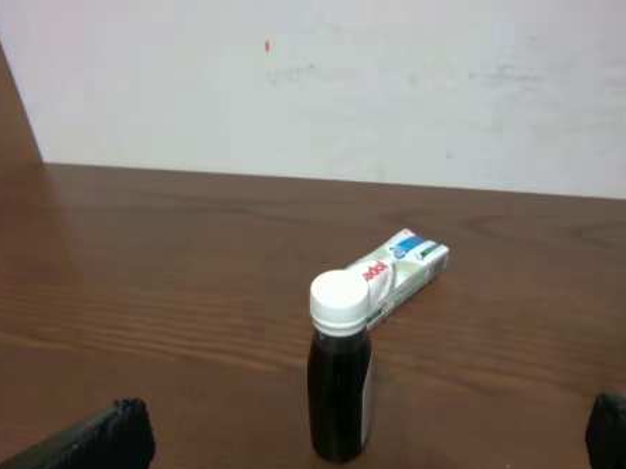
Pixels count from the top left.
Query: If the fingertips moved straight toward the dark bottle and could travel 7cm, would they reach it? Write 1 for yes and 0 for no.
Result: 0
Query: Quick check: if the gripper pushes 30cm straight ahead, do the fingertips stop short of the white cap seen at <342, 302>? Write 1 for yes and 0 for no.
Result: 0
